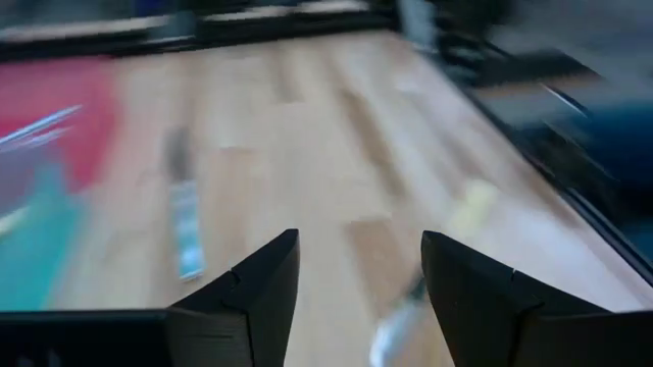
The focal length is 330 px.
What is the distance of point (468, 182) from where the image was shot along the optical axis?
352 mm

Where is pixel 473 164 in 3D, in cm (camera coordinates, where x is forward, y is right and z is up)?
(37.1, 16.2, 2.5)

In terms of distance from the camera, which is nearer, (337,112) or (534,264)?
(534,264)

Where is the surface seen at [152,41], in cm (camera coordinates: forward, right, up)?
(56.1, -30.4, 24.9)

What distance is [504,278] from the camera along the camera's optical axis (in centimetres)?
7.0

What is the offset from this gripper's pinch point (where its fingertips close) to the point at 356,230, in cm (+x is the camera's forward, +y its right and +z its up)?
(19.9, 1.5, -2.2)

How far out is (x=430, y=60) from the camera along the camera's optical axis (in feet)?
1.80

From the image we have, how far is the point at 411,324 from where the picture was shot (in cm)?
24.0

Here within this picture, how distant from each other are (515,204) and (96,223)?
1.350 feet

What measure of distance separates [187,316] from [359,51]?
1.941 feet

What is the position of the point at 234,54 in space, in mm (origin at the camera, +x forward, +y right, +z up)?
(562, -164, 226)

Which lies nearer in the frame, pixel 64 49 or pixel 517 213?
pixel 517 213

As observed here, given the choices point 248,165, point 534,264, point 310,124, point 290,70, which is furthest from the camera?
point 290,70

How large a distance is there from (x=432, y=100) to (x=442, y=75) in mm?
77

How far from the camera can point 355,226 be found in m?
0.31

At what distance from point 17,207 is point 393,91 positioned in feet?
1.49

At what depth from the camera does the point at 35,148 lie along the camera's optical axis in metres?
0.28

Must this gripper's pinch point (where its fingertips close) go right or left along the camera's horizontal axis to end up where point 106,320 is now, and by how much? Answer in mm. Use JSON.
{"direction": "left", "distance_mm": 34}

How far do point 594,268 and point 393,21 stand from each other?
1.756 feet

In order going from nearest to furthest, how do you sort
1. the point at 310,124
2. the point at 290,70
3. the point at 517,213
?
the point at 517,213 < the point at 310,124 < the point at 290,70

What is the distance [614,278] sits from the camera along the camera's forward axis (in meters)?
0.27

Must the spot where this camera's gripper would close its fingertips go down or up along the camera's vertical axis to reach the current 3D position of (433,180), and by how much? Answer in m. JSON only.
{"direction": "up", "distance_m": 0.025}

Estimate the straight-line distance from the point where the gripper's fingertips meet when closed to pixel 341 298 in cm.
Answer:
16.8

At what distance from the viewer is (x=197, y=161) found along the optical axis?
1.233 feet

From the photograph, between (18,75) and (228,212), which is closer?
(228,212)

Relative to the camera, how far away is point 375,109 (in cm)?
44.6
